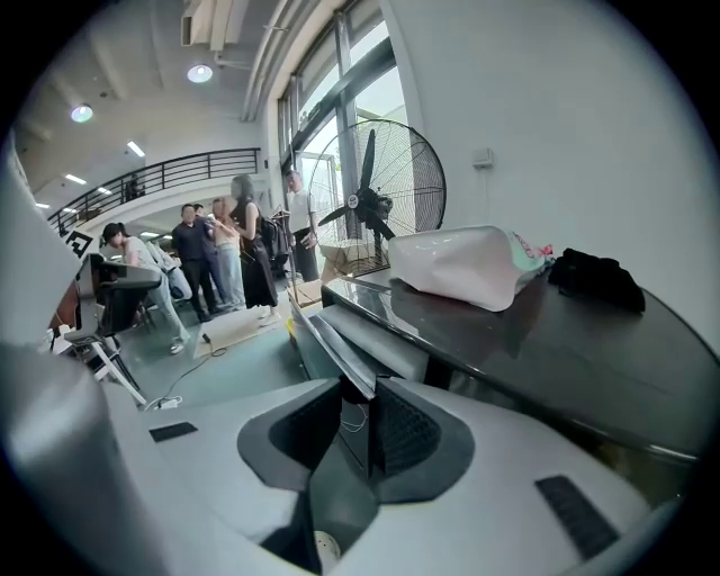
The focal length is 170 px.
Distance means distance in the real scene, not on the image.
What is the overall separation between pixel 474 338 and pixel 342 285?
0.188 metres

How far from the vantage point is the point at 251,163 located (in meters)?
3.809

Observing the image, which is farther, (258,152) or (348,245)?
(258,152)

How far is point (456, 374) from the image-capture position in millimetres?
102

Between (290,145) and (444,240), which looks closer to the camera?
(444,240)

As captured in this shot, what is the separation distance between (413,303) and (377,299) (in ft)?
0.135

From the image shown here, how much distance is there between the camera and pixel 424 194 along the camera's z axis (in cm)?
61.8

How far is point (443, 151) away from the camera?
2.138 feet

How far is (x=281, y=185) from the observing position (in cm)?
355.3

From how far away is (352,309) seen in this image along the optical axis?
0.607 ft

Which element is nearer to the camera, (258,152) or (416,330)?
(416,330)

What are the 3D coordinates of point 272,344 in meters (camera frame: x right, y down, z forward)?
(-0.838, 0.515, 1.491)

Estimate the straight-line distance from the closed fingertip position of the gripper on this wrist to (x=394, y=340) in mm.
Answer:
52

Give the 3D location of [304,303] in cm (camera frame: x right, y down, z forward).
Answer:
(-38.2, 8.2, 113.5)

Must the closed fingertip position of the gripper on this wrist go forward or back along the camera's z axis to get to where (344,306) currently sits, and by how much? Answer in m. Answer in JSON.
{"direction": "forward", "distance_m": 0.101}

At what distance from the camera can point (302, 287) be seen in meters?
1.471

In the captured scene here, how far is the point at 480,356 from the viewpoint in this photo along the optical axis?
9.3 centimetres

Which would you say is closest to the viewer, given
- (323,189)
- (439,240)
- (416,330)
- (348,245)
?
(416,330)

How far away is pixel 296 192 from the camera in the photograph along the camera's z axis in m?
1.988

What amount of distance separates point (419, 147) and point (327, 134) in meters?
2.691

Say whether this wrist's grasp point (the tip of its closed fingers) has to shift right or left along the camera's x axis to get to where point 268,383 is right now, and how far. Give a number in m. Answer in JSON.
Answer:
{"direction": "left", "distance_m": 0.663}

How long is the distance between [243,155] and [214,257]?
376.1cm

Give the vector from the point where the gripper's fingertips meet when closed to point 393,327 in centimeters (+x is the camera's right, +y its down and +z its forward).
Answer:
(3.6, -2.1, 3.7)

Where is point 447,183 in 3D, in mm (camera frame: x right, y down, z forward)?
(439, -540, 712)

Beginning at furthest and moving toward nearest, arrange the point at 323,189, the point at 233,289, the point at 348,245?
1. the point at 323,189
2. the point at 233,289
3. the point at 348,245

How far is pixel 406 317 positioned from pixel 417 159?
2.426 ft

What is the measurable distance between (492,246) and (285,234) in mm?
3365
